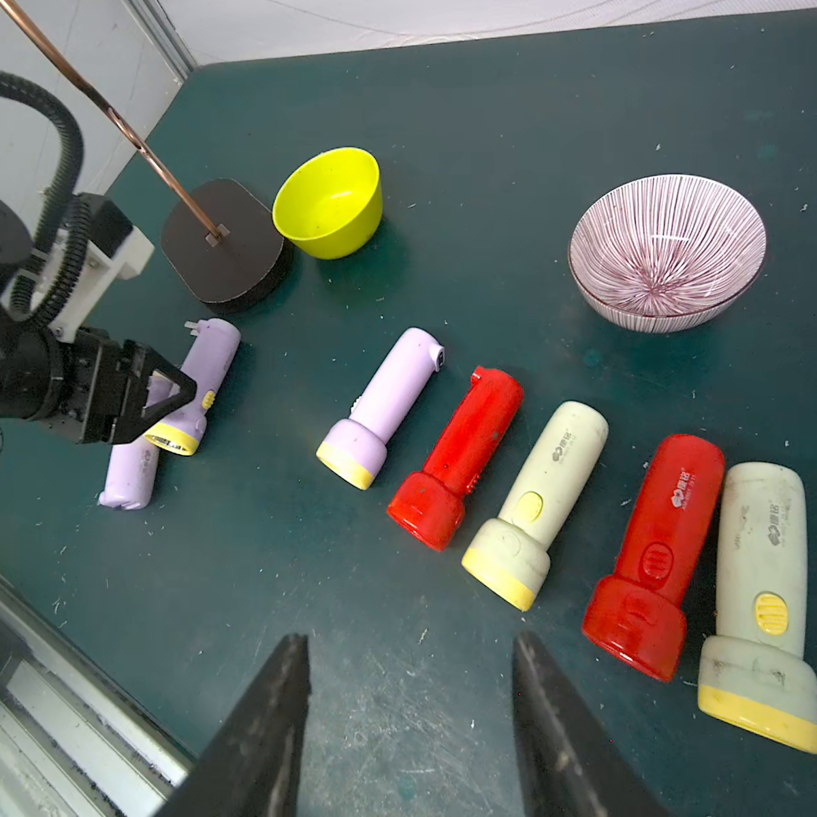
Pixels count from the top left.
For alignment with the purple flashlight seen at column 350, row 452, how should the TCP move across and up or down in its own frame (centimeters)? The gripper should go 4 cm to the left and 9 cm down.
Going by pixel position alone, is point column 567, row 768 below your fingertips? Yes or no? Yes.
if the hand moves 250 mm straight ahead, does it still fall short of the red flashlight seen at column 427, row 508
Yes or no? No.
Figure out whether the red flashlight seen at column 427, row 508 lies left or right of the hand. Confirmed: right.
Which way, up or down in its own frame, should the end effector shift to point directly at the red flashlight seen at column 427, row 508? In the gripper's own frame, the vertical direction toward the red flashlight seen at column 427, row 508 is down.
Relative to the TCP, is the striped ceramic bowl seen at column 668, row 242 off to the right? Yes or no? Yes.
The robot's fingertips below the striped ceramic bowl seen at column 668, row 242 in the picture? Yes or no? Yes.
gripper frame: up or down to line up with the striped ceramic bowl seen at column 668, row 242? It's up.
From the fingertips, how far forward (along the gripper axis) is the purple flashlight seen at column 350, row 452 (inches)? 8 in in the pointing direction.
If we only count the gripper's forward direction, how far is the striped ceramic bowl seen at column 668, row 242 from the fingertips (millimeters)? Close to 290 mm.
